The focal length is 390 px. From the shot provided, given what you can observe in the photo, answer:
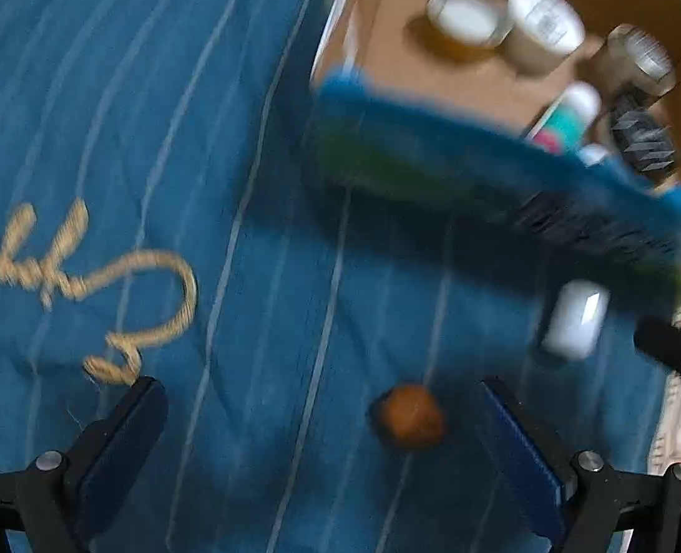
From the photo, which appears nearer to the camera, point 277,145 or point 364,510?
point 364,510

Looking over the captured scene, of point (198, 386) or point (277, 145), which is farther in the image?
point (277, 145)

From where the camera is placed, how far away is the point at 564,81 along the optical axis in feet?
0.825

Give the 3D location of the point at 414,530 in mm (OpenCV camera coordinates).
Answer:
(48, 157, 195)

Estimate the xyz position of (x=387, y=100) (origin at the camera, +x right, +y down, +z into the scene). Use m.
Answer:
(0.017, -0.062, 0.124)

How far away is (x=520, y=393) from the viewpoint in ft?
0.697

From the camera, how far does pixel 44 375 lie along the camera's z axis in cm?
19.5

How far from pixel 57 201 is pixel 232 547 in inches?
10.26

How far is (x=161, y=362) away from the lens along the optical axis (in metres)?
0.204

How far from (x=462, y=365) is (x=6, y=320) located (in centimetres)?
31.4

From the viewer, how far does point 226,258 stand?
0.216 m

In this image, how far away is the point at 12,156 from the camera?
21.1 cm

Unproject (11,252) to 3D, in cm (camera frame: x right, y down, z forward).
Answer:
(-24.2, -1.6, 20.5)

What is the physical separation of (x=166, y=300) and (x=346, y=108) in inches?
5.94

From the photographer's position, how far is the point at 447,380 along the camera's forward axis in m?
0.212

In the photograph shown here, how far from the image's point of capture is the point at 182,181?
0.222 metres

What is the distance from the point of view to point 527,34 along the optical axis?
213 millimetres

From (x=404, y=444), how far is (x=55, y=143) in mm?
320

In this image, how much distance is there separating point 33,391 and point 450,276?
0.289m

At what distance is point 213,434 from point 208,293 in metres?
0.083
